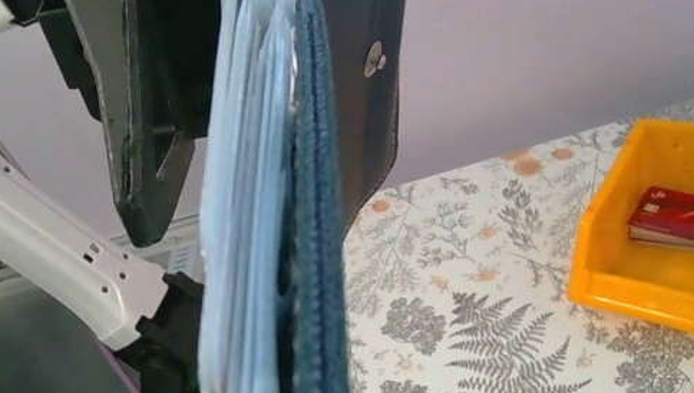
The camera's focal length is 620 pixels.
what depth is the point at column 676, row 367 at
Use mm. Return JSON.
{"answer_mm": 490}
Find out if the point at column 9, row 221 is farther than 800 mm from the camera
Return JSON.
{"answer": false}
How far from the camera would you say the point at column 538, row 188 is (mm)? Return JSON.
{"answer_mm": 680}
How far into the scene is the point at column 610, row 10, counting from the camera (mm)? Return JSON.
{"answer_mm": 692}
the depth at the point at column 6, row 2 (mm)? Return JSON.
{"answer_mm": 269}
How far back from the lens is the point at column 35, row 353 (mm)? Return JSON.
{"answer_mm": 692}
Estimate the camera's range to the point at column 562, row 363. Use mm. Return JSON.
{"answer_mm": 516}
